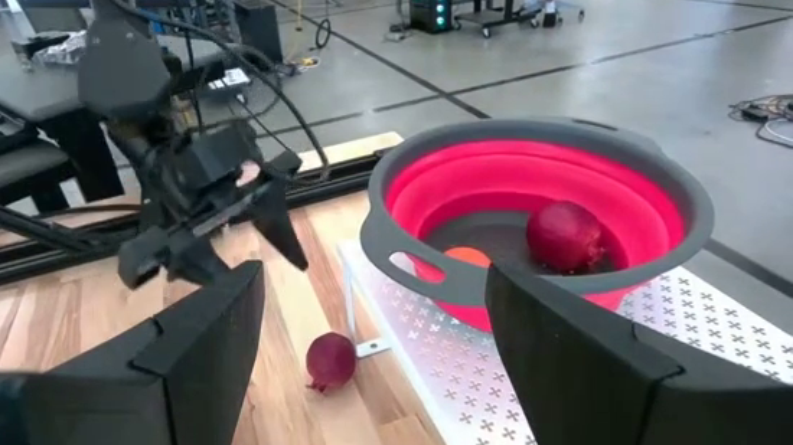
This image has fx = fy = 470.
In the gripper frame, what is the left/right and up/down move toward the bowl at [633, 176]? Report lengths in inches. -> right: 7.9 in, down: 1.7 in
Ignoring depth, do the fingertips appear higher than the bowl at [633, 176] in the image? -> no
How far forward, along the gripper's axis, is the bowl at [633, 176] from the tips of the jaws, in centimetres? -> about 21.5 cm
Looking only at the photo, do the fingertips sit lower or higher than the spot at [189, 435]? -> higher
